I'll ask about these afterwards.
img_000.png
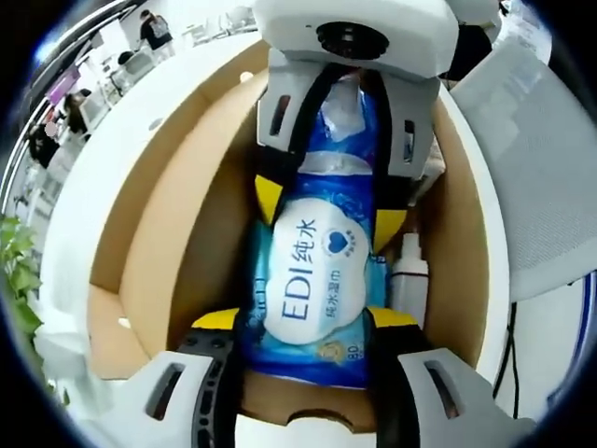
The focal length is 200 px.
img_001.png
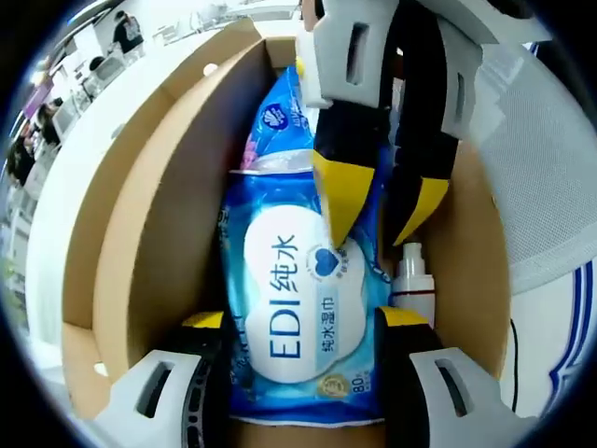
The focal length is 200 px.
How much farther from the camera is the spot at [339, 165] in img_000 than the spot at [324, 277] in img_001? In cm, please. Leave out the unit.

3.7

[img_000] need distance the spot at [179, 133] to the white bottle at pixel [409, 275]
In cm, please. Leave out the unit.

28.7

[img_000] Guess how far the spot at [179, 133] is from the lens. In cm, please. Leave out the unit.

19.4

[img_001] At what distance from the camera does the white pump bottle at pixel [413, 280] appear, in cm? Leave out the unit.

10.9

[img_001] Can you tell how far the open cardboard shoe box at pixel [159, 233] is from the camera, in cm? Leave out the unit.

6.3

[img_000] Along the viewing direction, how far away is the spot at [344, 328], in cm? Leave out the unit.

11.7

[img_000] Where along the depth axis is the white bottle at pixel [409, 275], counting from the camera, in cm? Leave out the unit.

12.7

